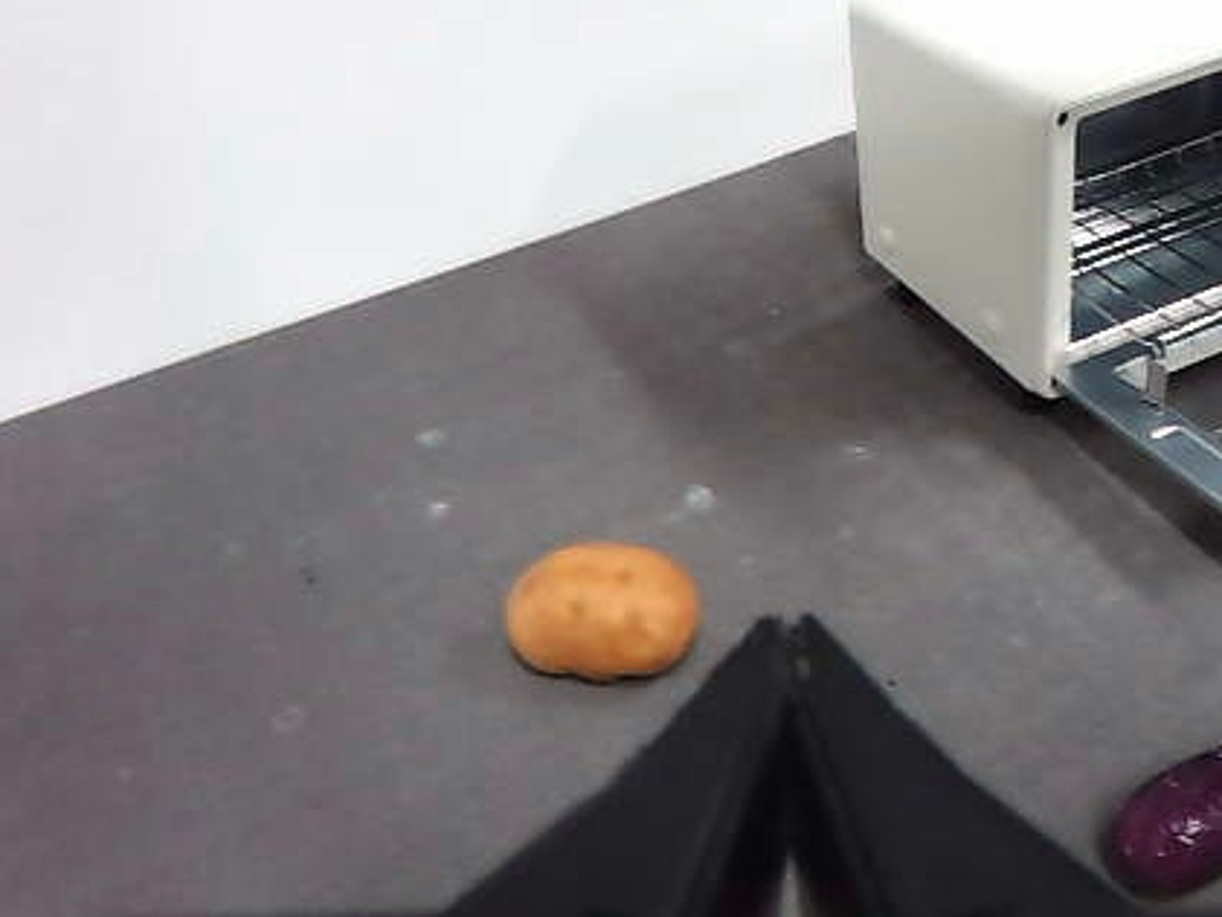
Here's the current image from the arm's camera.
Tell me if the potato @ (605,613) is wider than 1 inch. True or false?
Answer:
true
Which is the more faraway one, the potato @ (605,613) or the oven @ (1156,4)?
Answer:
the oven
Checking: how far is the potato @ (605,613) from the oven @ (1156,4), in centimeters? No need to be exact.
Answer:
42 centimeters
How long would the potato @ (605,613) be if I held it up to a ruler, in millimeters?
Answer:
93 millimeters
